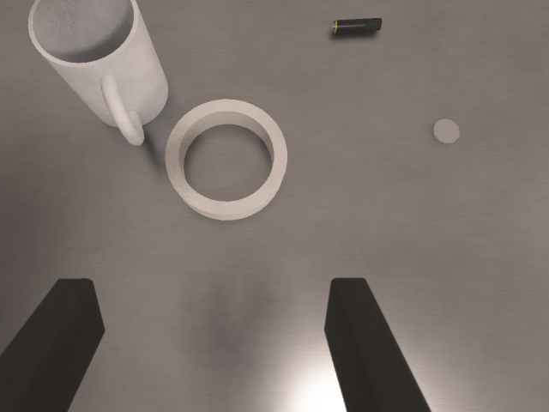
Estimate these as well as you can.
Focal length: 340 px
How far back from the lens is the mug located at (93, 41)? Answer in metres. approx. 0.268 m
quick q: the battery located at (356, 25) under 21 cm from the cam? no
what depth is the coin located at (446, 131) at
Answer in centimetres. approx. 31.3 cm
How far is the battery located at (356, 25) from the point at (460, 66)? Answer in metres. approx. 0.104 m
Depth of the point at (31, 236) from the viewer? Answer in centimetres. approx. 26.3 cm
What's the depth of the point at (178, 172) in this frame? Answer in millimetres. approx. 261 mm
